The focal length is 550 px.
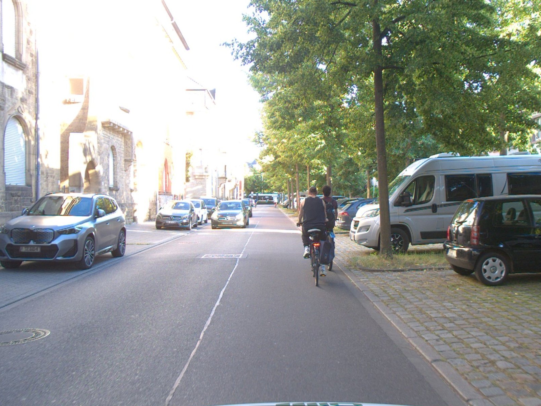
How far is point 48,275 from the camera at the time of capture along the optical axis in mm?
11071

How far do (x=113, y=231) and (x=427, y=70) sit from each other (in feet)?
27.5

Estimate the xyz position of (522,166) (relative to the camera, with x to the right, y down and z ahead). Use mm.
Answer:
(6534, -904, 13933)

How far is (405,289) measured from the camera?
8.85 m

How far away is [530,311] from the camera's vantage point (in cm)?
686

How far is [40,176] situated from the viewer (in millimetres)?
18723

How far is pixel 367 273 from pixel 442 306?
339cm

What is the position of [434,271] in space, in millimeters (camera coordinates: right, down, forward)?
(3223, 1288, 10596)

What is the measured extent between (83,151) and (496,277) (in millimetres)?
19042

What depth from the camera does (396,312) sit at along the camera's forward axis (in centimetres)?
731

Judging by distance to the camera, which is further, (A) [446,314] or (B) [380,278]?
(B) [380,278]

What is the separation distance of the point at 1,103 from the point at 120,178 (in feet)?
42.1

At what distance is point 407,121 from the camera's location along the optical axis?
11483 mm

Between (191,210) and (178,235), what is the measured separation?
5.57 m

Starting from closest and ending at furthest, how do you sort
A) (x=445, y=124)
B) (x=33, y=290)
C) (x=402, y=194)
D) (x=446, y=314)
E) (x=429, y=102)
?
(x=446, y=314) → (x=33, y=290) → (x=429, y=102) → (x=445, y=124) → (x=402, y=194)

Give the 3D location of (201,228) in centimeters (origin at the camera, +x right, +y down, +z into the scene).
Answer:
(-368, 131, 2925)

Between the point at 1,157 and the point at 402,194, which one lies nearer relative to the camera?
the point at 402,194

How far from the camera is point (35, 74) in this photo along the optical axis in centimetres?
1862

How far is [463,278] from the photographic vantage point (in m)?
9.67

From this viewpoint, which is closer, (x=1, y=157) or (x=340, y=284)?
(x=340, y=284)

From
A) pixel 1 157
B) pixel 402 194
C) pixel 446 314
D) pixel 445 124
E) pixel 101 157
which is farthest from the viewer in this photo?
pixel 101 157

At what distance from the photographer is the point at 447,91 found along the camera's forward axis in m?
11.4

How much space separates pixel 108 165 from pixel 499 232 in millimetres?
21562
